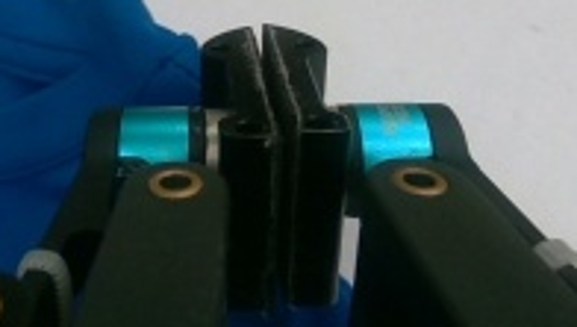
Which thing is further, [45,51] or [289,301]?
[45,51]

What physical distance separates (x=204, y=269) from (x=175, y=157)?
0.028 m

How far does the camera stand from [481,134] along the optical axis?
0.182 m

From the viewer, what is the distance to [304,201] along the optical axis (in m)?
0.087

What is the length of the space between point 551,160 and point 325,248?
10.9 centimetres

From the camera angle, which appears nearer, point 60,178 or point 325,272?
point 325,272

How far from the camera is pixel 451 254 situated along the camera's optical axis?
2.59 inches

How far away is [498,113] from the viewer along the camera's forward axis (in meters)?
0.186

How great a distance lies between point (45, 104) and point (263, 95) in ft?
0.295

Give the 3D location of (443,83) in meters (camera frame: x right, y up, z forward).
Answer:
(0.044, 0.023, 0.191)

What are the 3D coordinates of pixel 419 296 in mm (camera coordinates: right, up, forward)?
(12, -12, 65)

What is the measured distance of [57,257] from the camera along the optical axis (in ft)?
0.219

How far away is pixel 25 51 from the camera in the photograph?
0.543 ft

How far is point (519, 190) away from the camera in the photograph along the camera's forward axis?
0.173 metres

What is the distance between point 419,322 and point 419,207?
12 mm

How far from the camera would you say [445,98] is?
18.8 cm

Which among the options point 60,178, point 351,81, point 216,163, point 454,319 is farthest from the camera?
point 351,81

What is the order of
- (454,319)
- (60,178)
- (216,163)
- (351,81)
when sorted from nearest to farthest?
(454,319) < (216,163) < (60,178) < (351,81)

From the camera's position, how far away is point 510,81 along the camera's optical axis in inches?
7.52

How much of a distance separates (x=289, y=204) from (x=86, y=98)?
0.289ft

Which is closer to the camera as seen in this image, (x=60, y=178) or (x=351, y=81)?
(x=60, y=178)

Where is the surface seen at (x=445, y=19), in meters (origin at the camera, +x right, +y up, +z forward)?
(0.048, 0.045, 0.204)

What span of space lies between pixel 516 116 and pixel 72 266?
0.473 feet
